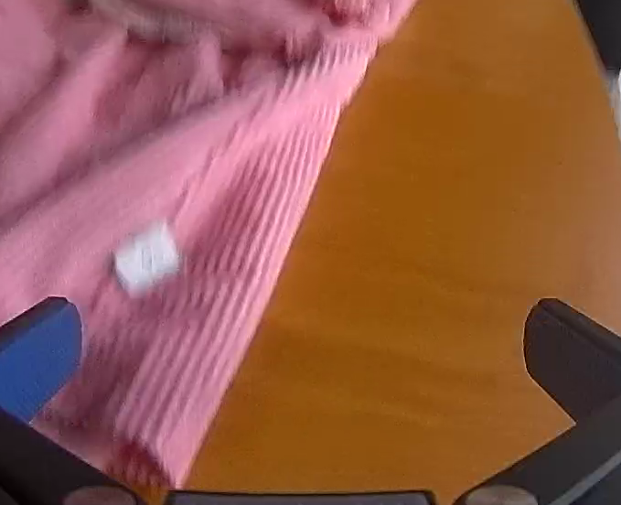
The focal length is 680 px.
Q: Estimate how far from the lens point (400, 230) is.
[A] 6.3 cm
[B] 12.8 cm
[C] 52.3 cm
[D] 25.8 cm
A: [D] 25.8 cm
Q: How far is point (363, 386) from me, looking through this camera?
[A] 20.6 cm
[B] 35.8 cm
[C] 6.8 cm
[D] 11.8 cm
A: [A] 20.6 cm
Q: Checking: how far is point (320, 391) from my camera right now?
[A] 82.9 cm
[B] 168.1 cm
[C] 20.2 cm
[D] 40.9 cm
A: [C] 20.2 cm
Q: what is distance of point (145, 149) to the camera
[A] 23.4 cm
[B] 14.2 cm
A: [A] 23.4 cm
